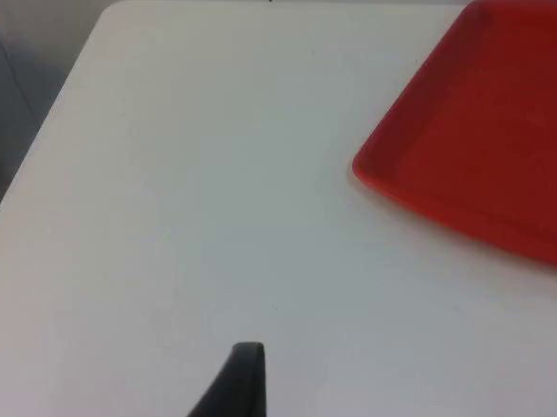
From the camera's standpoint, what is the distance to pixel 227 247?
0.493m

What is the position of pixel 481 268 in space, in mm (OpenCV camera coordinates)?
(164, 49, 472)

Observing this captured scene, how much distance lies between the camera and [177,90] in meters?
0.637

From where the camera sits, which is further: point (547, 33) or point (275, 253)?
point (547, 33)

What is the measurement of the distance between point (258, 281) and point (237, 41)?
1.130ft

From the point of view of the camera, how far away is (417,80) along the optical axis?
607 mm

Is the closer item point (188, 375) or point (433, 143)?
point (188, 375)

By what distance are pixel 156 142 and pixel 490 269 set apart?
13.13 inches

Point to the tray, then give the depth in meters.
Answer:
(486, 145), 0.561 meters

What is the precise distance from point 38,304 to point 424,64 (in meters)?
0.444

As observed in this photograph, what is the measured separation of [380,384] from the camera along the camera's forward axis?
1.344 ft

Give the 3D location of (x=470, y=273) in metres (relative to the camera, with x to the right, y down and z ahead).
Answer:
(0.154, 0.052, 0.469)

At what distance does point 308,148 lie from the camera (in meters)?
0.571

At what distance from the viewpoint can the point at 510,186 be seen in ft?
1.725

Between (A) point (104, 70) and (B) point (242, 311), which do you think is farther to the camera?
(A) point (104, 70)

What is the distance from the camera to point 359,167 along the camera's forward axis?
0.527 metres

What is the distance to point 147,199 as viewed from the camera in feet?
1.744

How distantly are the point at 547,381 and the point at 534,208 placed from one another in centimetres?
16.1
